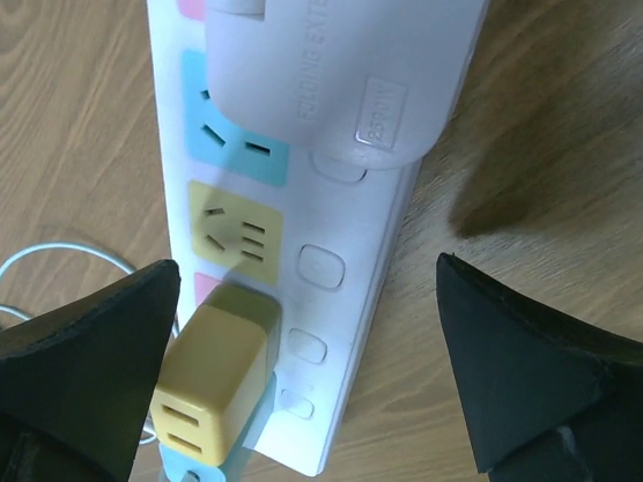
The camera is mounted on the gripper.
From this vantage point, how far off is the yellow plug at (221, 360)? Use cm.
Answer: Depth: 13.7 cm.
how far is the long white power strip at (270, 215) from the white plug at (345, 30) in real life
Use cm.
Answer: I'd say 5.9 cm.
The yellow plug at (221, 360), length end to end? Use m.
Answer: Looks like 0.055 m.
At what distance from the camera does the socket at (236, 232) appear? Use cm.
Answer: Estimated at 14.2 cm.
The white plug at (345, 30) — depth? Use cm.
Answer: I'd estimate 9.0 cm.
